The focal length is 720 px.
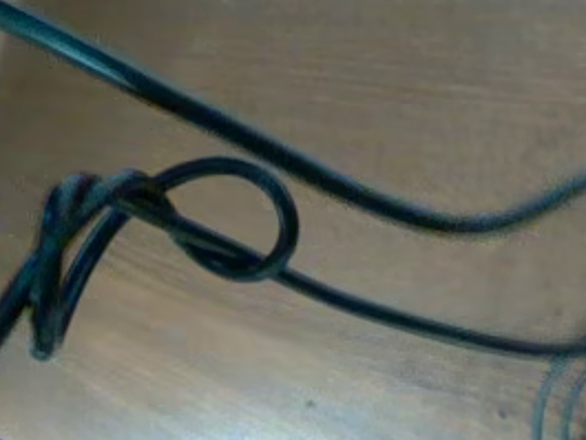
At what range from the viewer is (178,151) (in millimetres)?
631

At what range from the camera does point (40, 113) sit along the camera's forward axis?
2.594 feet

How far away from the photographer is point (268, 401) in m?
0.508

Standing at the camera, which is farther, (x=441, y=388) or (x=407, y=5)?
(x=407, y=5)

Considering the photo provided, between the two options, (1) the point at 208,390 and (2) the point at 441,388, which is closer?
(2) the point at 441,388

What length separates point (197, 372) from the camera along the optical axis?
557mm

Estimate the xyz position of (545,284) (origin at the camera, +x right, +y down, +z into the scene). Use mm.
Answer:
(143, 36, 401)

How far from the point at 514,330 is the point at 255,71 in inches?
12.03

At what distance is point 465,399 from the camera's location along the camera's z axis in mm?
416

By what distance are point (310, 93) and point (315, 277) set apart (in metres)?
0.143

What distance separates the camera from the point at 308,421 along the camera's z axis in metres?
0.482

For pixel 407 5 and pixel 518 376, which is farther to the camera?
pixel 407 5

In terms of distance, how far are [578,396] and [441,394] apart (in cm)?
8.2

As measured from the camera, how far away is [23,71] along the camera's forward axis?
837mm

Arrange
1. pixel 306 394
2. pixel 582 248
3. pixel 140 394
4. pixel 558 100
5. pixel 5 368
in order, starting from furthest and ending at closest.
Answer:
pixel 5 368
pixel 140 394
pixel 306 394
pixel 558 100
pixel 582 248

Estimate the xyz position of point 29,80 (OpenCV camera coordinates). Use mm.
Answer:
(-296, -157, 821)

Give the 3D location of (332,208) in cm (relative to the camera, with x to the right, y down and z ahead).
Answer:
(2.9, -0.8, 50.9)

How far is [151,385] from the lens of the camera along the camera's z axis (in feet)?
1.921

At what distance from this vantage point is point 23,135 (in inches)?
31.68

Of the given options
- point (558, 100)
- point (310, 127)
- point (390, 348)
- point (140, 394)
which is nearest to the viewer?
point (558, 100)

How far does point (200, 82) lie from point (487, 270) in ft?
1.058

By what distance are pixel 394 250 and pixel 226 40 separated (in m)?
0.264

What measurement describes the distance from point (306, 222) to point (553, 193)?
18.2 centimetres
